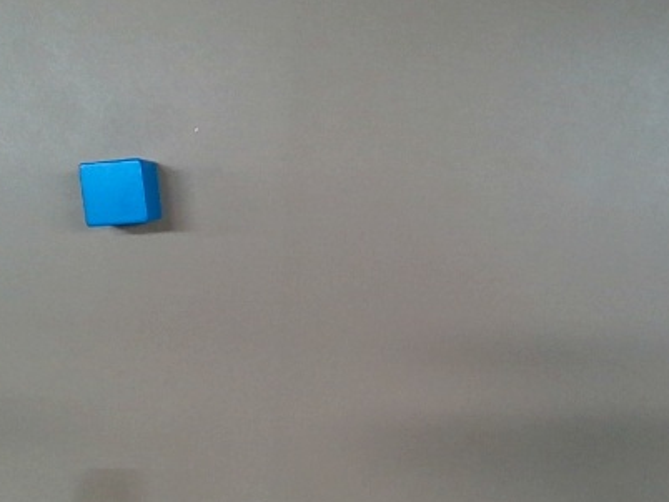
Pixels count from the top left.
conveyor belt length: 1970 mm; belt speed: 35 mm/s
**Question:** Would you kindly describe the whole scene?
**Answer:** A single bright blue cube sits toward the left on a plain grey-brown surface. The rest of the surface is empty, with a few soft, dark shadows toward the bottom.

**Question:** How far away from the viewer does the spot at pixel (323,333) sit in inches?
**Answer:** 22.0 inches.

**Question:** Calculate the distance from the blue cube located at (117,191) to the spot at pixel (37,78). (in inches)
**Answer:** 5.2 inches.

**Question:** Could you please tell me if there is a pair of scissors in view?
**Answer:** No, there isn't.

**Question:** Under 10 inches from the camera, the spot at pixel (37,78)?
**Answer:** No.

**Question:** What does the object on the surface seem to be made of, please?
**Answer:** It seems to be made of painted wood or plastic, though it's hard to be certain.

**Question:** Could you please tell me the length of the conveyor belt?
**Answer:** The conveyor belt is 1970 mm long.

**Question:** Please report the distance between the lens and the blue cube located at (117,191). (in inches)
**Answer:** 19.1 inches.

